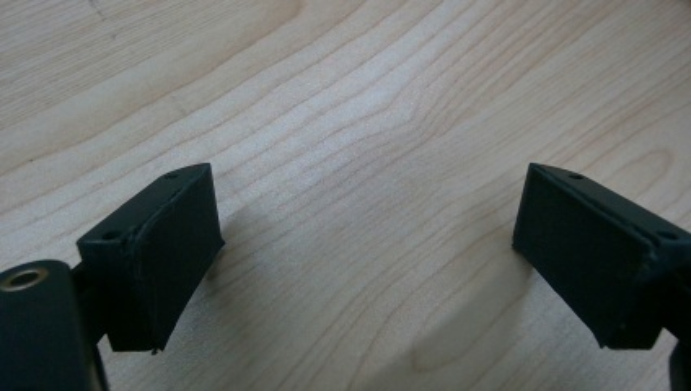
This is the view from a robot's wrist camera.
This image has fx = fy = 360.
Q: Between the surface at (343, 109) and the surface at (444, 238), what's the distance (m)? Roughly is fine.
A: About 0.05 metres, straight-line.
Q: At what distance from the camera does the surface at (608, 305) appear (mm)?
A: Maybe 68 millimetres.
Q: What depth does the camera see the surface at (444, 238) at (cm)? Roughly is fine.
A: Roughly 10 centimetres.
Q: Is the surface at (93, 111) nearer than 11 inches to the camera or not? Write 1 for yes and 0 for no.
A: 1
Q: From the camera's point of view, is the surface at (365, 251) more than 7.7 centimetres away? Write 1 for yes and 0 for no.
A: 1
